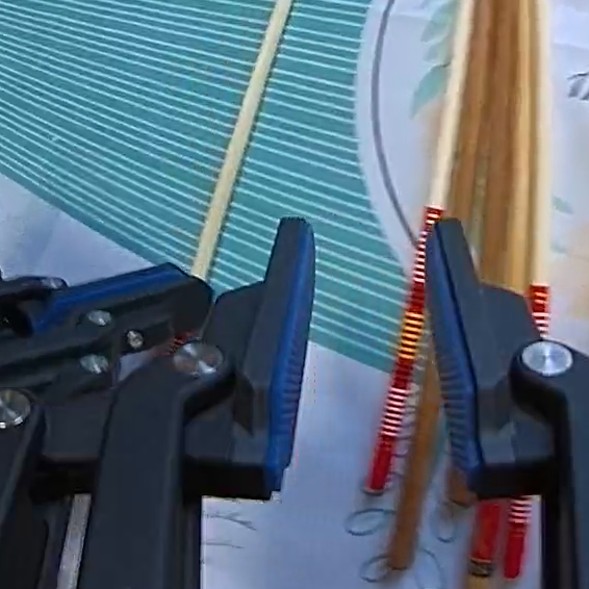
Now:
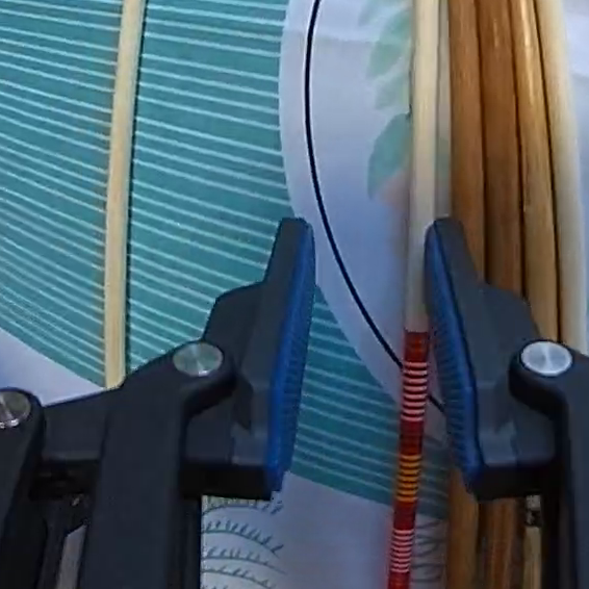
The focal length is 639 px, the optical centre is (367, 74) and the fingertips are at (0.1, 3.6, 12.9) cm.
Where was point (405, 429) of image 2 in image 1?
[412, 293]
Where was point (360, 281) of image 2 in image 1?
[395, 174]
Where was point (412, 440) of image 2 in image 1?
[413, 302]
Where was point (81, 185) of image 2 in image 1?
[199, 112]
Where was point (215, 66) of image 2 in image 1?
[316, 31]
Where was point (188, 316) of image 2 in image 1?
[272, 212]
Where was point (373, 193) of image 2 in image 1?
[413, 114]
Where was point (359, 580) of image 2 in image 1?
[346, 456]
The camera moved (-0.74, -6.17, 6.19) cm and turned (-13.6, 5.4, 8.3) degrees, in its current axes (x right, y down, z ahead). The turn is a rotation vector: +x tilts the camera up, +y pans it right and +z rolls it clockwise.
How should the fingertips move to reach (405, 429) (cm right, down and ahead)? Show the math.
Match in image 1: (412, 293)
Lens distortion: too large to triangulate
Estimated depth ≈ 12.9 cm
Right of the camera ≈ 0.9 cm
Down from the camera ≈ 8.1 cm
From the fingertips = (right, down, depth) - fingertips = (0.9, 8.1, 12.9) - (0.1, 3.6, 12.9) = (0.8, 4.5, 0.0) cm
Is that point where the fingertips would close? no
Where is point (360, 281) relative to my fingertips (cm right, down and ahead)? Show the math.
Match in image 1: (395, 174)
Lens distortion: small
Corrected for the turn = (395, 174) rotated by (13.6, -5.4, -8.3) degrees = (338, 21)
Parallax in y = 21 - 281 = -260 px
Pixels from centre = 21 - 74 = -53 px
Depth = (focal length · move down - pixels from centre · move ahead) / parallax = (639 · (-6.17) - (-53) · 6.19) / (-260) = (-3942.63 - (-328.07)) / (-260) = -3614.56 / (-260) = 13.9 cm
Right of the camera ≈ -0.1 cm
Down from the camera ≈ 4.7 cm
From the fingertips = (right, down, depth) - fingertips = (-0.1, 4.7, 13.9) - (0.1, 3.6, 12.9) = (-0.2, 1.1, 1.0) cm
Is that point where the fingertips would close? maybe
